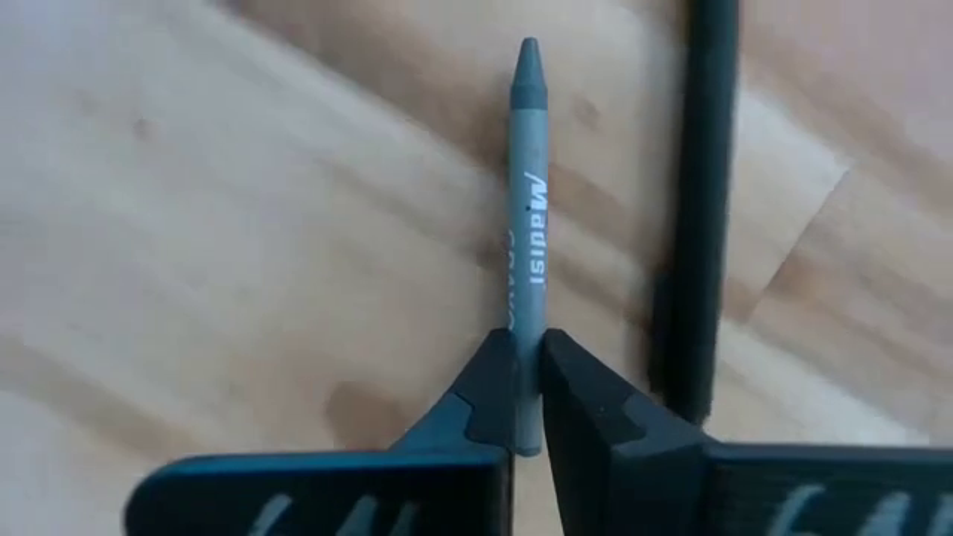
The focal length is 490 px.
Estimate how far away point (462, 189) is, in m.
0.106
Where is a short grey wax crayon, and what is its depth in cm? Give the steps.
Position in the image: (527, 91)
Opposite edges: (528, 39), (528, 454)
Size in the image = 454 - 39 = 415 px
True size ≈ 8.6 cm
Distance from the camera = focal length × true size / size in the image = 490 × 8.6 / 415 = 10.2 cm
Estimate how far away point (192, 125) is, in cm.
10.3
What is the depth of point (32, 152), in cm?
10.3
